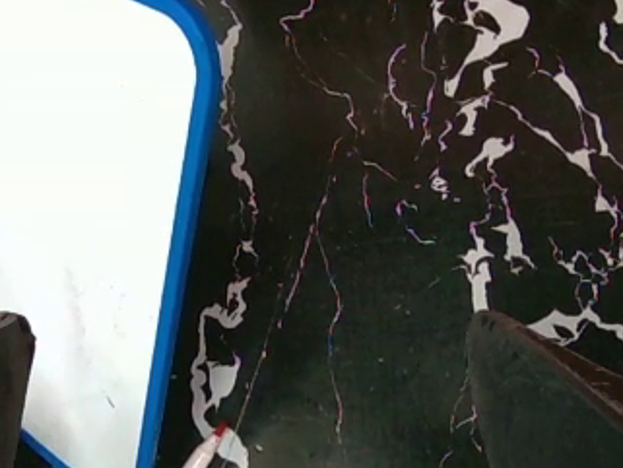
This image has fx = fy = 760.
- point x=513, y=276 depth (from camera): 12 inches
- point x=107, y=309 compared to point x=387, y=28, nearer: Point x=107, y=309
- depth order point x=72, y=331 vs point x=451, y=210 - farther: Point x=451, y=210
